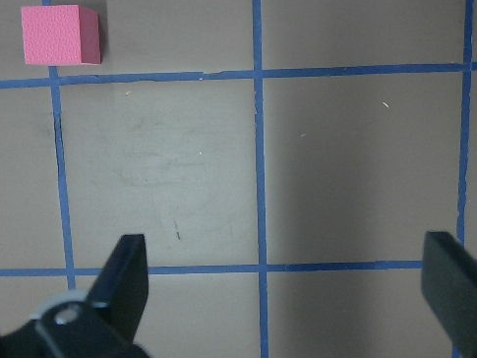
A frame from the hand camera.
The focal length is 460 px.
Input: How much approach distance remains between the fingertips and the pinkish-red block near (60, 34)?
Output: About 32.8 cm.
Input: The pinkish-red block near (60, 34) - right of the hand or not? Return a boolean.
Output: False
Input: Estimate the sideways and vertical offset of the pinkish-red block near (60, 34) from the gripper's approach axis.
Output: Left by 21.4 cm / up by 6.9 cm.
